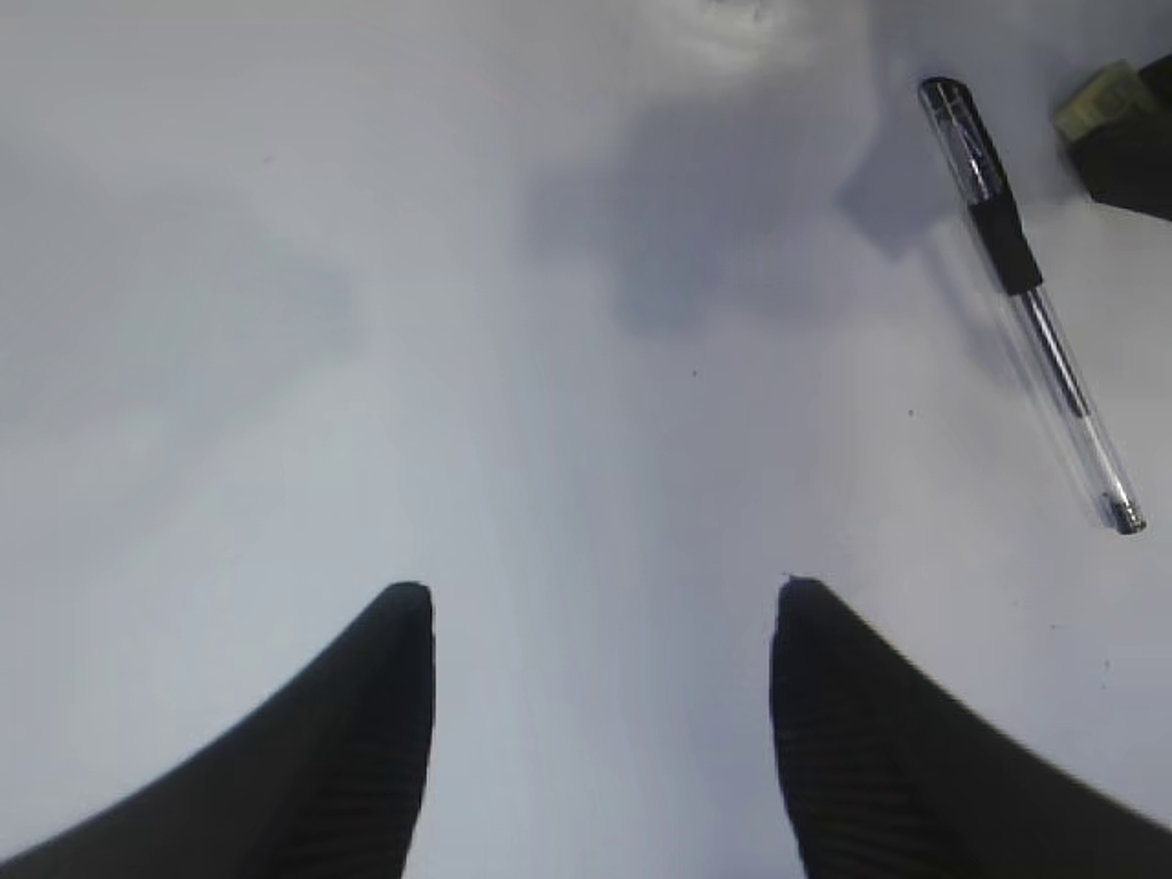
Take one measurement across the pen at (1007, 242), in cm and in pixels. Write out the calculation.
Actual span ≈ 15.0 cm
Endpoints: (938, 77), (1131, 533)
Span in the image = √((1131 - 938)² + (533 - 77)²) = 495 px
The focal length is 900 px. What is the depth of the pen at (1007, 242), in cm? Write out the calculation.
Depth = focal length × actual span / span in the image = 900 × 15.0 / 495 = 27.3 cm
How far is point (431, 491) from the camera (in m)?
0.260
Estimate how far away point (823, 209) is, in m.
0.267
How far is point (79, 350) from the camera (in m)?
0.247
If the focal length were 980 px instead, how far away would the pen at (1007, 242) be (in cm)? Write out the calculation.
Depth = focal length × actual span / span in the image = 980 × 15.0 / 495 = 29.7 cm
